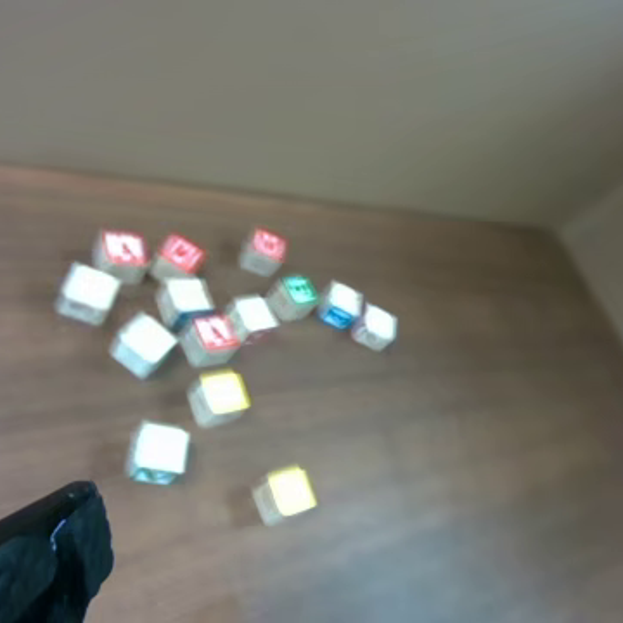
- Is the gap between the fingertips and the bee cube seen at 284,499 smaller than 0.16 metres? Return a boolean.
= false
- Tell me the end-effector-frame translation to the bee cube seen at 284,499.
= left 0.070 metres, down 0.232 metres, forward 0.239 metres
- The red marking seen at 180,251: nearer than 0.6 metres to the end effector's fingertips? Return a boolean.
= true
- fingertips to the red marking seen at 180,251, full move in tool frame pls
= left 0.168 metres, down 0.090 metres, forward 0.375 metres
